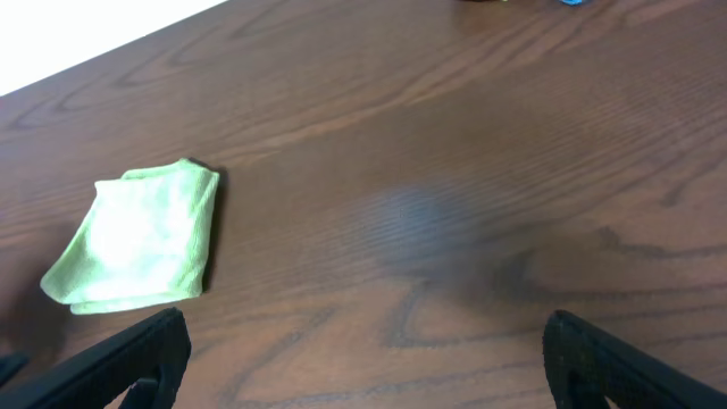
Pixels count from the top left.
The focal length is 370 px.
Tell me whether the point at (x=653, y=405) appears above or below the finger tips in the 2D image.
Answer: Below.
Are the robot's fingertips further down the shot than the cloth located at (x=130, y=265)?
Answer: Yes.
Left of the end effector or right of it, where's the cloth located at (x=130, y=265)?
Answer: Left.
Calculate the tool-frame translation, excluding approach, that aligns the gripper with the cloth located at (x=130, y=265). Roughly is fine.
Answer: Left by 0.22 m, down by 0.12 m.
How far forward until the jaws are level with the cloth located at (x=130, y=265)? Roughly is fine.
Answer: About 0.21 m.
